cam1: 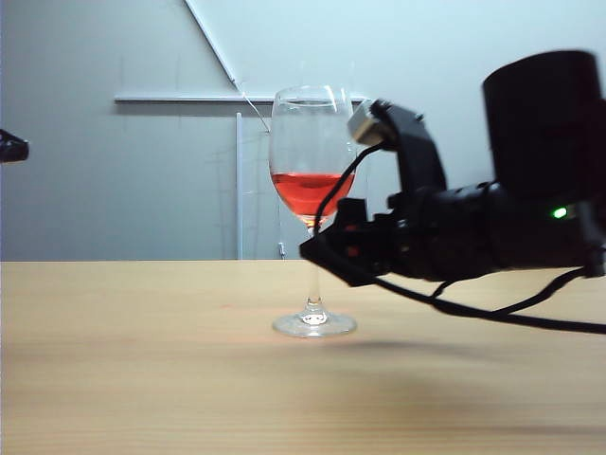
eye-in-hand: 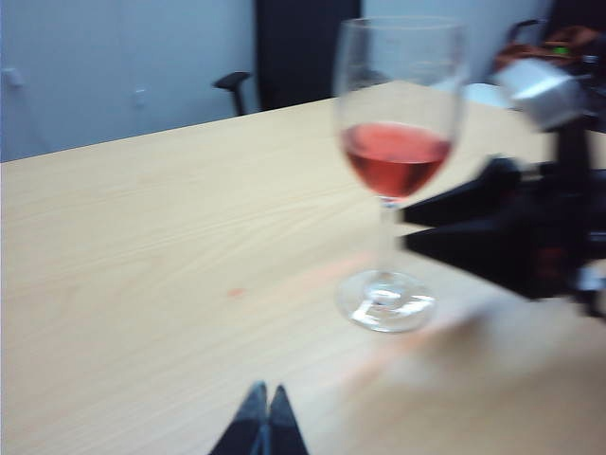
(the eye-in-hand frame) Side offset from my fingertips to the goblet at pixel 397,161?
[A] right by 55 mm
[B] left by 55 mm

A

